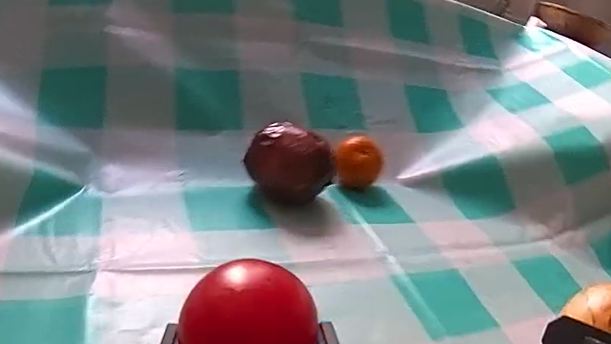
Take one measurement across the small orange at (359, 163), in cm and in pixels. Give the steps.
Actual size ≈ 4.4 cm
Endpoints: (359, 135), (359, 190)
Apparent size = 190 - 135 = 55 px
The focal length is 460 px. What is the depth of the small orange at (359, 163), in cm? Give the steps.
Distance from the camera = focal length × actual size / apparent size = 460 × 4.4 / 55 = 36.8 cm
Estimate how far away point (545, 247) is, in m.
0.326
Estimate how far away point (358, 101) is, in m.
0.407
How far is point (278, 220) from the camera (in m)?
0.310
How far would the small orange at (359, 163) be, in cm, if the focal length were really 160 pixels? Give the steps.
Distance from the camera = focal length × actual size / apparent size = 160 × 4.4 / 55 = 12.8 cm
